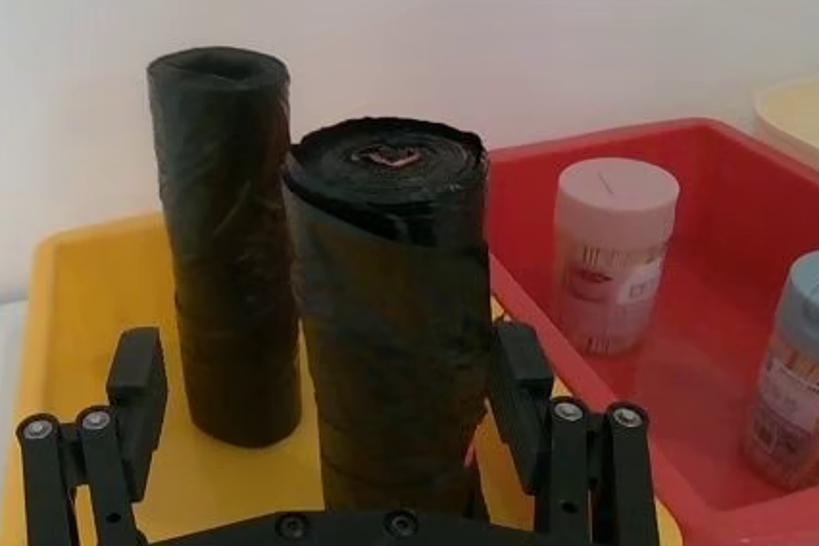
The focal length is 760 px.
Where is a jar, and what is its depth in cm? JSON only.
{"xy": [616, 208], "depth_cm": 34.1}
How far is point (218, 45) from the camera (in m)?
0.383
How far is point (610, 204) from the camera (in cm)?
34.4
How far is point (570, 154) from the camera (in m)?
0.425
